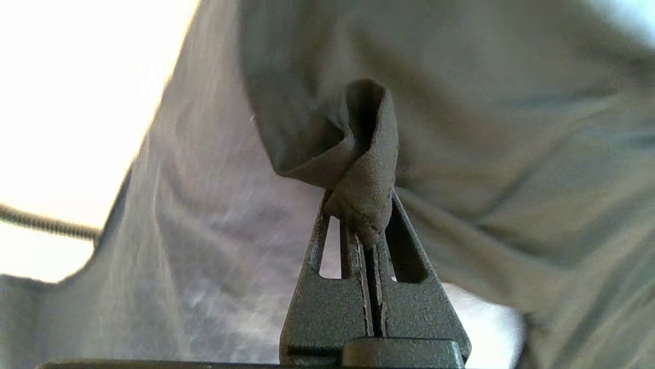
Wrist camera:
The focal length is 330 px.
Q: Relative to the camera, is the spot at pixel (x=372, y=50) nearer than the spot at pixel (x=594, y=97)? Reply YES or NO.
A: YES.
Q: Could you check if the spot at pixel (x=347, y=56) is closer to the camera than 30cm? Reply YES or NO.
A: YES.
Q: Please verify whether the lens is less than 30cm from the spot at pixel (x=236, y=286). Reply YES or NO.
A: YES.
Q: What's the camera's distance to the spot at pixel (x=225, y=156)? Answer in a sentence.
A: I'd estimate 15.9cm.
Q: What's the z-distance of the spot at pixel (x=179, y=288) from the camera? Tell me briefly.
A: About 15.0cm.
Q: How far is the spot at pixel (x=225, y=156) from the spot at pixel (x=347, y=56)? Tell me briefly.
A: About 7.3cm, straight-line.
